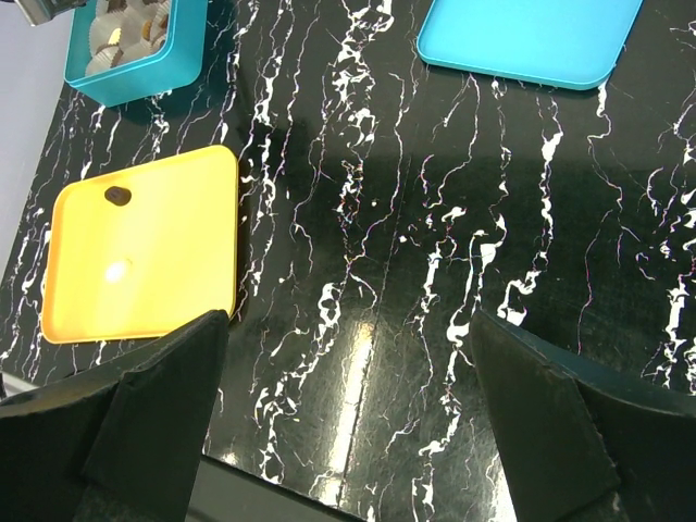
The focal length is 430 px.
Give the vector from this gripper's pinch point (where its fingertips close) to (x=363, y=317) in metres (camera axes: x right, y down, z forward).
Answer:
(0.013, 0.030, 0.262)

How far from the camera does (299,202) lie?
463 mm

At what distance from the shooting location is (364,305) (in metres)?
0.414

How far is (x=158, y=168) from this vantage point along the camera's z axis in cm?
54.6

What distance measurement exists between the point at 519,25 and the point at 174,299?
1.532ft

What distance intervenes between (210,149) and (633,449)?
0.522 meters

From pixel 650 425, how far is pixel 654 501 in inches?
0.52

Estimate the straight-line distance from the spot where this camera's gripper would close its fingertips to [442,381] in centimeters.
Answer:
25.3

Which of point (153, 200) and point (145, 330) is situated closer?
point (145, 330)

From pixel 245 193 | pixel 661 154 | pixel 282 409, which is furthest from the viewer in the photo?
pixel 245 193

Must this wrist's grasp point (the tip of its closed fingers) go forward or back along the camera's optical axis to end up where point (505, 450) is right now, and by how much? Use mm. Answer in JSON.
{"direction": "back", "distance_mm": 31}

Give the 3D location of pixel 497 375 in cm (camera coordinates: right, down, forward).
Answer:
(4.2, 3.2, 12.4)

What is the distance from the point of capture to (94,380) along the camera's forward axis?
0.284ft

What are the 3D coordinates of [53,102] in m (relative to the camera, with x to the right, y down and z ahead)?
(-0.474, -0.259, 0.668)

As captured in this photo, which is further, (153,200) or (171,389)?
(153,200)

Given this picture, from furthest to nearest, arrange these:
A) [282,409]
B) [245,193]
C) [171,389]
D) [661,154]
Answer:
1. [245,193]
2. [282,409]
3. [661,154]
4. [171,389]

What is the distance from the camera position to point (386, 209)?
42.4 cm

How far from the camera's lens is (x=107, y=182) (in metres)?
0.576

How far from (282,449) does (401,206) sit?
26.6cm

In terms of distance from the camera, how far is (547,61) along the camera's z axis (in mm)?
390

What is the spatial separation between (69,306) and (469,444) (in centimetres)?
52.6

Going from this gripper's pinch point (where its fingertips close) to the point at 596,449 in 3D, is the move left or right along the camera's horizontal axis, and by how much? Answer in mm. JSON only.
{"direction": "right", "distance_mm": 44}

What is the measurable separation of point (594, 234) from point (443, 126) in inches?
6.75

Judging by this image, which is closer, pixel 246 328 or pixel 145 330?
pixel 246 328

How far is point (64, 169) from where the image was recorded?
623 millimetres

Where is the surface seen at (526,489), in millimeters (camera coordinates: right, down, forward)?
(43, 55, 104)

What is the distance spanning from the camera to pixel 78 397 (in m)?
0.075
